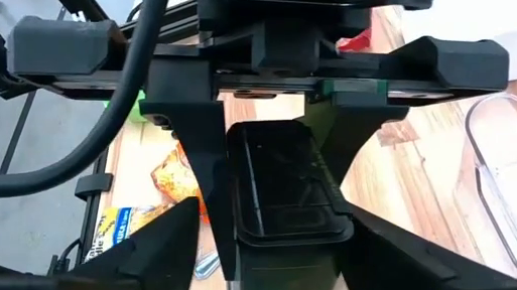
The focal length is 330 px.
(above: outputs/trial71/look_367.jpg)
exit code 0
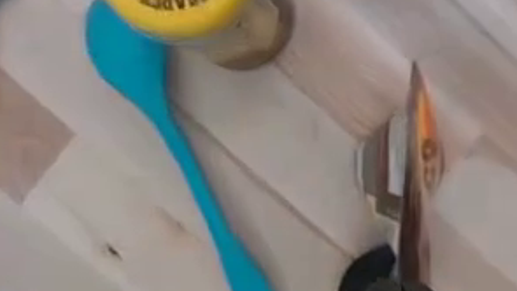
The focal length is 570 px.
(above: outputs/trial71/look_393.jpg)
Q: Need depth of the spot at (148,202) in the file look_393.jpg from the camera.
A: 28.9 centimeters.
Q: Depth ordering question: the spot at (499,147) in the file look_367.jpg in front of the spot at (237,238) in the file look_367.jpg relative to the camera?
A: No.
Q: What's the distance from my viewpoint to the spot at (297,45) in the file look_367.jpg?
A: 11.0 centimeters.
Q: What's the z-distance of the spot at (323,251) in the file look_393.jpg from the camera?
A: 27.5 centimeters.
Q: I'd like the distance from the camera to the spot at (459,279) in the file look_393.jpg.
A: 26.4 centimeters.
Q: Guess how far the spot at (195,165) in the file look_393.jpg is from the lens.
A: 27.7 centimeters.
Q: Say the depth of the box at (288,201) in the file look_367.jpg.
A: 9.3 centimeters.
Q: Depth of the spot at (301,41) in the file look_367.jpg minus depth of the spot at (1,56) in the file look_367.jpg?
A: -44.9 centimeters.
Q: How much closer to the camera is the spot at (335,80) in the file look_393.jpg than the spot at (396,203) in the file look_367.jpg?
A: 5.6 centimeters.
